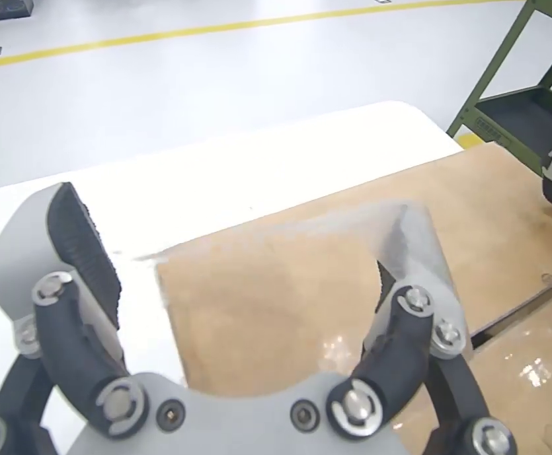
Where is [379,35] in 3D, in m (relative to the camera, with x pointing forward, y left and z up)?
(2.060, -0.707, 1.299)

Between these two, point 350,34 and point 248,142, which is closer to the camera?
point 248,142

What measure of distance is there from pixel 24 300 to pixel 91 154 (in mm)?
1354

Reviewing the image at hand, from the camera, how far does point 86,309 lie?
0.246ft

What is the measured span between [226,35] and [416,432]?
7.120ft

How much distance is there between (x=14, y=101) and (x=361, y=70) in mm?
1855

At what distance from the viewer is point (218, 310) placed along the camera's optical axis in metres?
0.181

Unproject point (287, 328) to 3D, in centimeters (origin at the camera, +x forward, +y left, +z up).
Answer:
(18.1, -0.6, -5.5)

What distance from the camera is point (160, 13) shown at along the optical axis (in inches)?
76.58

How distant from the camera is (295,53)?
1.812 meters

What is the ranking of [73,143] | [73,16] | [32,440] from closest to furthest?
[32,440], [73,143], [73,16]

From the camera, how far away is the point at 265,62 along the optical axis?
1.723 meters

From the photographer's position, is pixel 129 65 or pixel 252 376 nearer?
pixel 252 376

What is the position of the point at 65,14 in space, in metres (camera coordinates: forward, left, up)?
(1.830, 1.441, 1.459)

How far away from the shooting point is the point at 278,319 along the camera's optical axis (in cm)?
18.3

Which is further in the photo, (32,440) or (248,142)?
(248,142)

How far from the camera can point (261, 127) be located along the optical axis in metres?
1.408

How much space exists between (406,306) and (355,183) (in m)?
0.400

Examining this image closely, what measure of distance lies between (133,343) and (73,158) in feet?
3.802

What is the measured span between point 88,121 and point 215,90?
0.633m

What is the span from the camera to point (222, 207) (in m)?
0.420

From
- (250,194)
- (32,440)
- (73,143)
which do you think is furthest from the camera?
(73,143)

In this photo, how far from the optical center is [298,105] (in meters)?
1.529
